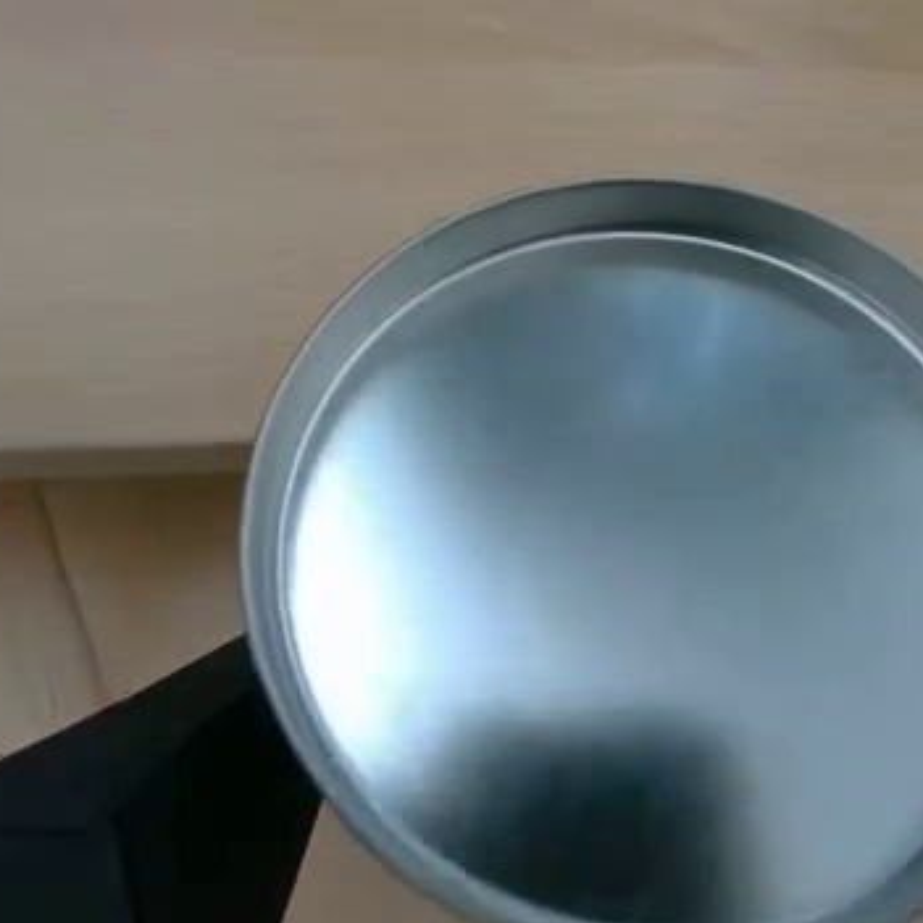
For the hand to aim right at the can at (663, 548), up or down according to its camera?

Up

